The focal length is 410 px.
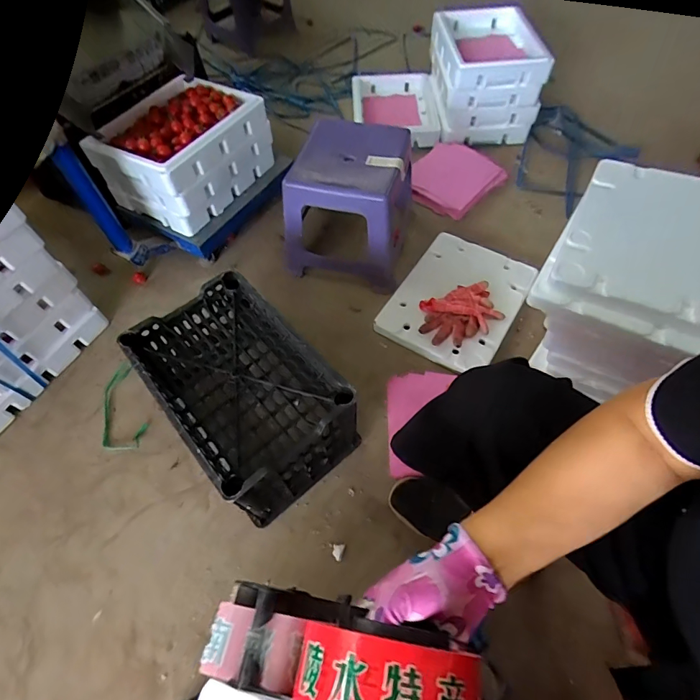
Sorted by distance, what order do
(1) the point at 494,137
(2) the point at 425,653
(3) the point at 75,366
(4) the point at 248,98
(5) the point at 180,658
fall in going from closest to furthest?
1. (2) the point at 425,653
2. (5) the point at 180,658
3. (3) the point at 75,366
4. (4) the point at 248,98
5. (1) the point at 494,137

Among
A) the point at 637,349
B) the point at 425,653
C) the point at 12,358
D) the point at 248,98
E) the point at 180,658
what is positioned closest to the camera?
the point at 425,653

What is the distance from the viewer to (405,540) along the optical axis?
0.713 m

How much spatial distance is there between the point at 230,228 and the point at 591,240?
861 millimetres

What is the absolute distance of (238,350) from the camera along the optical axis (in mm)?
720

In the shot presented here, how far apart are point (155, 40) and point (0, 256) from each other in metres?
0.678

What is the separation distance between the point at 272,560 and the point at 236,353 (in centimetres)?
35.8

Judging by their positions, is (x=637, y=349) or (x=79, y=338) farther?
(x=79, y=338)

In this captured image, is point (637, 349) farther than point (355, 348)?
No

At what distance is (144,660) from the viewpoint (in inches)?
25.36

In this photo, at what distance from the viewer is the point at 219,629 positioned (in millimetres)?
270

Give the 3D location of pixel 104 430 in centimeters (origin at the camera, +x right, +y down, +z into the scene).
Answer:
(-50.2, 16.5, 83.8)

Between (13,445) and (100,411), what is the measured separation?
18.4 cm

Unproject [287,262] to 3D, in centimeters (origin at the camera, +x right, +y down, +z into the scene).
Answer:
(-15.7, -21.8, 102.3)

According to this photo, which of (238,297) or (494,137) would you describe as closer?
(238,297)

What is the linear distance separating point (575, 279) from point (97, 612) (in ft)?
3.110

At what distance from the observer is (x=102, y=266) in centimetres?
111.5

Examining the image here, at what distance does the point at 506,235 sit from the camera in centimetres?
116.6

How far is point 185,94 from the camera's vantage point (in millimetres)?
1067

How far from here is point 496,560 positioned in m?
0.311

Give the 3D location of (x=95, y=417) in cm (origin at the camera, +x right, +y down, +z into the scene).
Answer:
(-53.3, 14.2, 85.8)

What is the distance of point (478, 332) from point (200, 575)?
0.708 metres

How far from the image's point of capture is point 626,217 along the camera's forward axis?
0.737m
